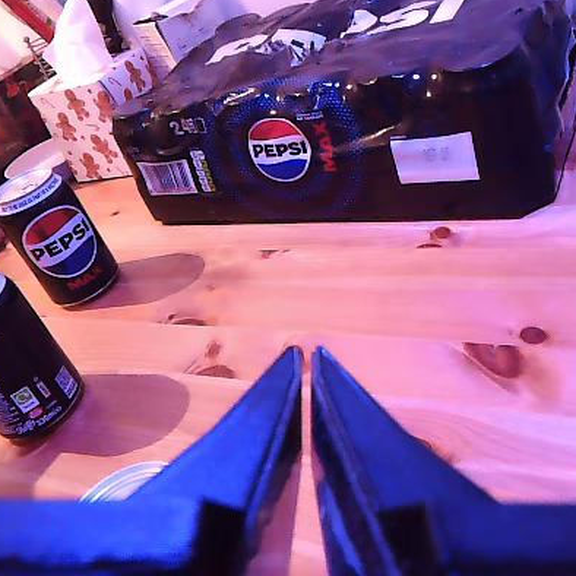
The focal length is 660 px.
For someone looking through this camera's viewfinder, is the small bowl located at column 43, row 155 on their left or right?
left
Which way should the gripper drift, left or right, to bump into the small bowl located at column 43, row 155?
left
